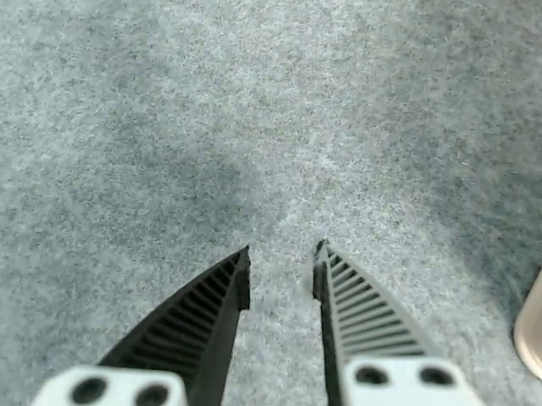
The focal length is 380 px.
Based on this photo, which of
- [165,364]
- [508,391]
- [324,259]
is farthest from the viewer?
[508,391]

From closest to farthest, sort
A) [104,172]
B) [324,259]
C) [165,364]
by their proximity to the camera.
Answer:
1. [165,364]
2. [324,259]
3. [104,172]

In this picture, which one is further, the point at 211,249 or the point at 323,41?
the point at 323,41

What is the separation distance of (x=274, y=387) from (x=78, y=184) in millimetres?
132

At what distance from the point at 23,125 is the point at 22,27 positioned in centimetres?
6.0

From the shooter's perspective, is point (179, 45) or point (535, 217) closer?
point (535, 217)

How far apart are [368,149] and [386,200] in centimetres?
2.7

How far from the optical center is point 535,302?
16.6 centimetres

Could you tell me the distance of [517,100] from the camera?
189 mm

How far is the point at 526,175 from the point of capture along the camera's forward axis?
0.593ft

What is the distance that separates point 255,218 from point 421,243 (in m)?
0.077

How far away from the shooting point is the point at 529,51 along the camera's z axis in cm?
19.5

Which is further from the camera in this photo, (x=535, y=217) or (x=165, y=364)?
(x=535, y=217)

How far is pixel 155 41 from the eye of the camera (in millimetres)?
206

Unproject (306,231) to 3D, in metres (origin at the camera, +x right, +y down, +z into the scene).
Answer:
(0.017, 0.013, 0.179)

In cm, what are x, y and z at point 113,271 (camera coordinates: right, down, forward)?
(-7.3, 3.2, 17.8)

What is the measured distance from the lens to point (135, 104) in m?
0.197

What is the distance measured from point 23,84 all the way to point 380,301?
0.209 meters

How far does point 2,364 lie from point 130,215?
0.283 feet

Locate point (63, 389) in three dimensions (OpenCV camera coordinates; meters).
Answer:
(-0.038, 0.034, 0.070)

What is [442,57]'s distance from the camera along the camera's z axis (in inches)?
7.74

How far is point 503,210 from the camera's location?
6.98 inches

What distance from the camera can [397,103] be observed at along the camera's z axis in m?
0.192
